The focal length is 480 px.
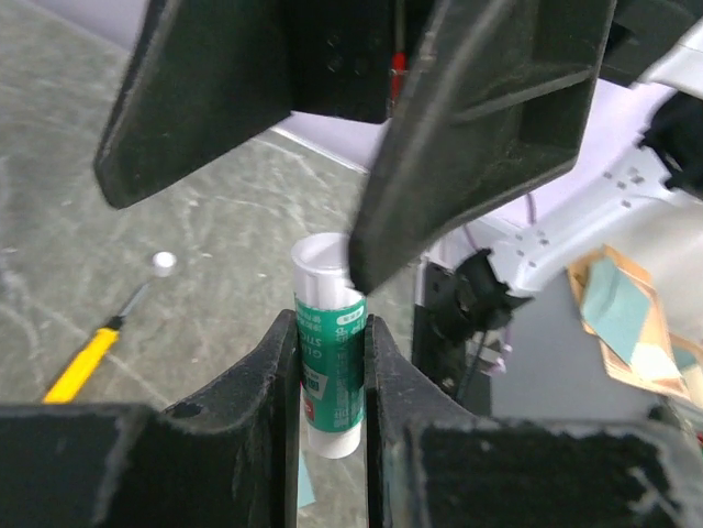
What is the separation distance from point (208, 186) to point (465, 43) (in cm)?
56.6

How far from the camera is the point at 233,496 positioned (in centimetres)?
6.3

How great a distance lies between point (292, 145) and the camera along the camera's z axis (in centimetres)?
72.7

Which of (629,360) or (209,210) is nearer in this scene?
(209,210)

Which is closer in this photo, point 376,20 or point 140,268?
point 376,20

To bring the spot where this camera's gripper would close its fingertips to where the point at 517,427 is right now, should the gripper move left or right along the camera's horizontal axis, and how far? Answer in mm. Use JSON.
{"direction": "right", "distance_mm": 16}

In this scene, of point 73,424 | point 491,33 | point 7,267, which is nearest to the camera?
point 73,424

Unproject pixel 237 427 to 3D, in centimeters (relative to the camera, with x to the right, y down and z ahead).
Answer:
(-1.6, 2.3, 6.6)

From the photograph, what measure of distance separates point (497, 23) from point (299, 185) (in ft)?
2.008

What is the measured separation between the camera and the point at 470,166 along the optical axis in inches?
4.14

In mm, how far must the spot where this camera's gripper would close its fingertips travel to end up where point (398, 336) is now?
486

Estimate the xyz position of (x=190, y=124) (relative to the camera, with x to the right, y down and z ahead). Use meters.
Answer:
(-0.043, -0.037, 0.128)

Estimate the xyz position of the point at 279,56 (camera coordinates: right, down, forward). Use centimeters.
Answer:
(-2.3, -6.7, 15.5)

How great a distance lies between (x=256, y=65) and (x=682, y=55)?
0.252 meters

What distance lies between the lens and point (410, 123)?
0.268 feet

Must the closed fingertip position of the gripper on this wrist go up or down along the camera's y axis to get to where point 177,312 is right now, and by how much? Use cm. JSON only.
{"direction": "down", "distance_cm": 3.3}

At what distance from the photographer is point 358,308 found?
12.4 cm

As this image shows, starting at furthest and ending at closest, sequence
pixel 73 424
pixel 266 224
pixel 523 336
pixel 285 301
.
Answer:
pixel 523 336, pixel 266 224, pixel 285 301, pixel 73 424

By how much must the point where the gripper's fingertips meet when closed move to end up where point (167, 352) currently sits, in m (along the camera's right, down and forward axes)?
(-0.179, 0.070, 0.324)

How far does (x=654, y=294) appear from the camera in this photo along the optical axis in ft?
3.242

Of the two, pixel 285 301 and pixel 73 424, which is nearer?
pixel 73 424

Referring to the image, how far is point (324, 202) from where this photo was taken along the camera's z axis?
692 mm

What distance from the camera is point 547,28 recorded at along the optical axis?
11.3 centimetres

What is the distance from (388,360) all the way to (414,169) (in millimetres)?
42

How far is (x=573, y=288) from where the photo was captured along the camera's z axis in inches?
34.55

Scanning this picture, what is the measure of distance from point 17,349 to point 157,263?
146 millimetres

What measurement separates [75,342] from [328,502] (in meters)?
0.286
